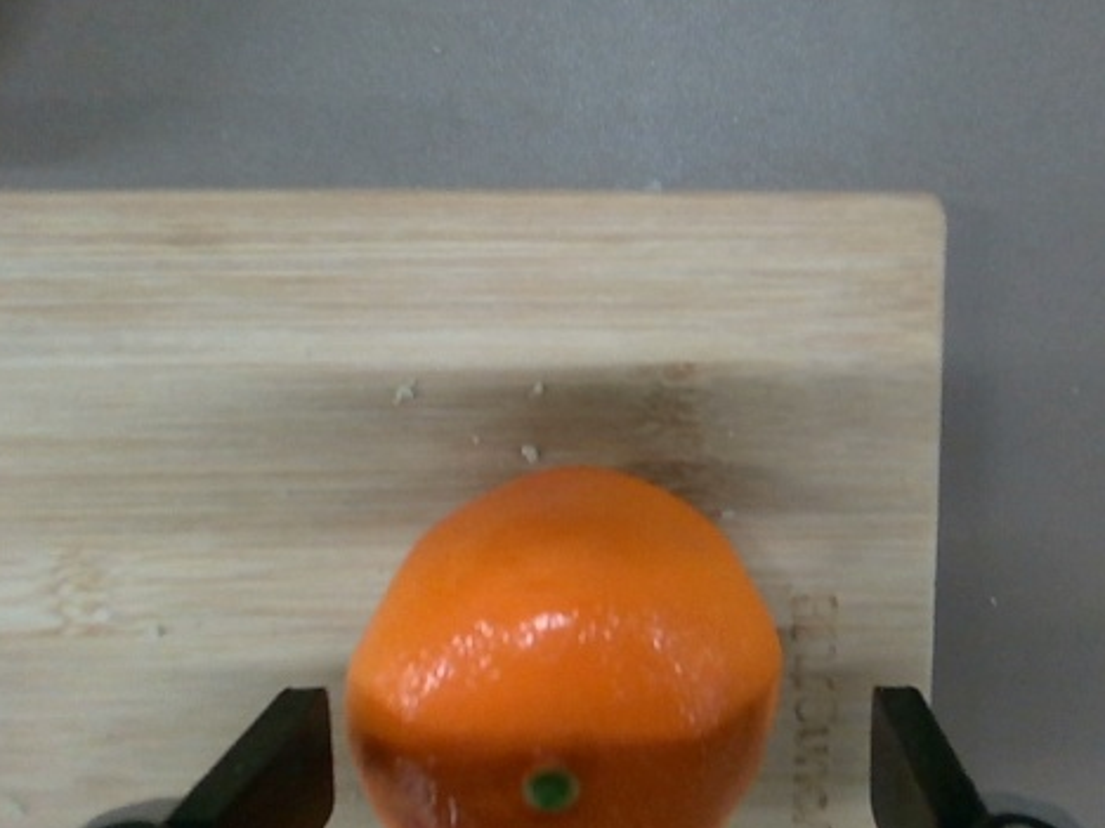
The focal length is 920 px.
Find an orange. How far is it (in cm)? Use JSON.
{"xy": [565, 682], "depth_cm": 13.6}
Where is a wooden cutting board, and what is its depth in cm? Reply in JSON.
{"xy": [185, 399], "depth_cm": 18.4}
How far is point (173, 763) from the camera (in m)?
0.19
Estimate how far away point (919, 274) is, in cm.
18.7
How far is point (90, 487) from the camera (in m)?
0.19
